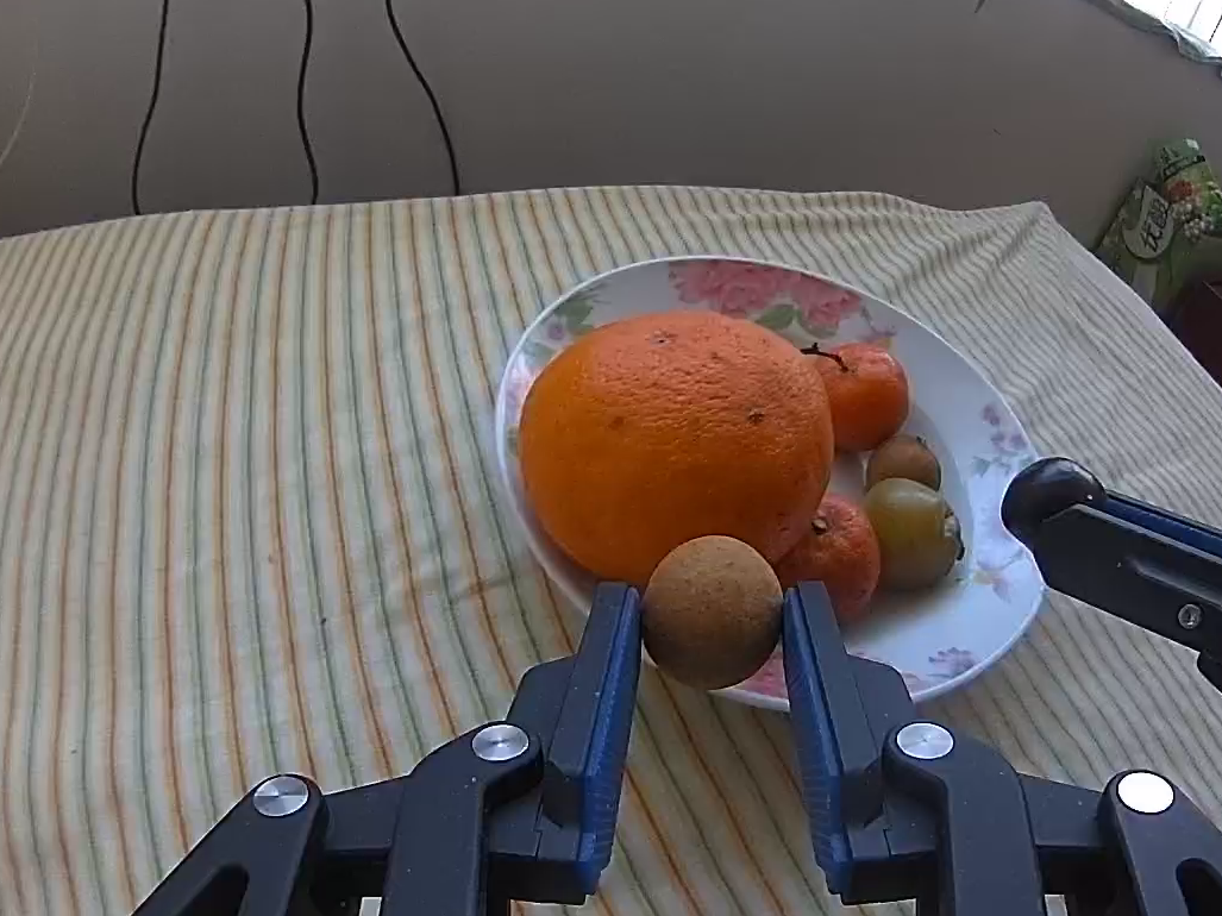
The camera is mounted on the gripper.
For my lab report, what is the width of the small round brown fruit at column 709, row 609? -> About 2.2 cm
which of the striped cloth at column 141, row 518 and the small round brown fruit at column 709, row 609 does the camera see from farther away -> The striped cloth
